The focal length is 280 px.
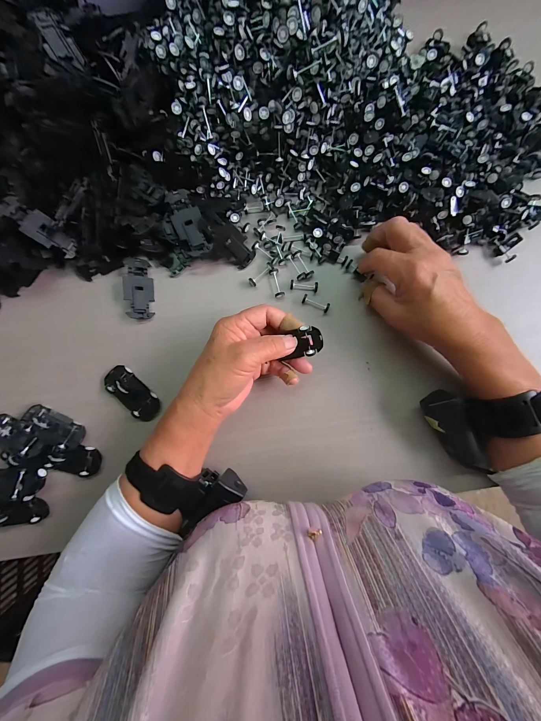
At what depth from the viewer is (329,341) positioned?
0.313m

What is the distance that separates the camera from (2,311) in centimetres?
30.9

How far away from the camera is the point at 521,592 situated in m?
0.156

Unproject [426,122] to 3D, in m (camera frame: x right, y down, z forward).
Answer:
(0.157, -0.240, 0.285)

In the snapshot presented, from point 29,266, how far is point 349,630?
0.389m

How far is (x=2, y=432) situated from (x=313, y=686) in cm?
33.5

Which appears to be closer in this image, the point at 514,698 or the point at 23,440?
the point at 514,698

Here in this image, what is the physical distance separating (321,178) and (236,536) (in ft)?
1.156

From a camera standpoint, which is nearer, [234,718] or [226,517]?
[234,718]

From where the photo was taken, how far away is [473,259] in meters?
0.317

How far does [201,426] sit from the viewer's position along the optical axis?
9.73 inches

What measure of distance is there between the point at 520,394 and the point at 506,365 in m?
0.027

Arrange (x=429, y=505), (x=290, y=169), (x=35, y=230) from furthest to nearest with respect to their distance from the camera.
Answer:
1. (x=290, y=169)
2. (x=35, y=230)
3. (x=429, y=505)

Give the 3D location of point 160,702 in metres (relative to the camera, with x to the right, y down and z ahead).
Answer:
(-0.052, 0.163, 0.135)

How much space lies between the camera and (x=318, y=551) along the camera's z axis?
0.189m

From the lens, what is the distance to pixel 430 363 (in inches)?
11.74

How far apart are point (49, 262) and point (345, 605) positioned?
1.296 ft

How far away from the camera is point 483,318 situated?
0.821 feet

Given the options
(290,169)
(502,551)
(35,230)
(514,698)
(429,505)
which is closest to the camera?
(514,698)

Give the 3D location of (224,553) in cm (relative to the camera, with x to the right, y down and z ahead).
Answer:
(-3.1, 13.1, 19.2)

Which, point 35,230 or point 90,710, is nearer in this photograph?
point 90,710

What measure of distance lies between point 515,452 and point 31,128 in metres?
0.527

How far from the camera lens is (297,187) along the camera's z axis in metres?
0.311
